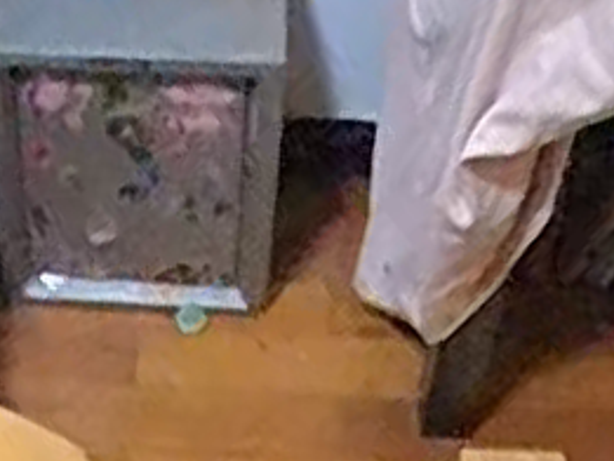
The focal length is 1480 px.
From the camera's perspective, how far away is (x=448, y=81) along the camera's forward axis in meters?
1.433

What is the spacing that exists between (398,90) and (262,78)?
7.03 inches

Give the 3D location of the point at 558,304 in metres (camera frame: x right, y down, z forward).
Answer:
(0.280, 0.084, 1.685)

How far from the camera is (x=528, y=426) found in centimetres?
171.2

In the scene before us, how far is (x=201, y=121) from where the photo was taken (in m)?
1.507

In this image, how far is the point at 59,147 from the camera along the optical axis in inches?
60.27

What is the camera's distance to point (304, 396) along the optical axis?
1.628m

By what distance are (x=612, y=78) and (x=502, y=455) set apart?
0.549 meters

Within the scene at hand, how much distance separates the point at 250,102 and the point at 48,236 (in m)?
0.284

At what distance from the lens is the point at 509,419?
1.712 m

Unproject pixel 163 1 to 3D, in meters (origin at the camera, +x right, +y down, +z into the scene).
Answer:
(-0.148, -0.236, 1.518)

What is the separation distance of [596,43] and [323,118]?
2.132ft

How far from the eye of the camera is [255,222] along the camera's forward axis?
1.610 meters

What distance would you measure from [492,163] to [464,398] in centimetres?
50.6

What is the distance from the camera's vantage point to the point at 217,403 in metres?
1.620

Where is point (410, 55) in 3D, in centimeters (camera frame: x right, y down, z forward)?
(10.5, -18.0, 154.2)

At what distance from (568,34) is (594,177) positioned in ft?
1.606

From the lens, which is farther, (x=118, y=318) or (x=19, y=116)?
(x=118, y=318)

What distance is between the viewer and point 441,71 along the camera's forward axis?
145.9 cm
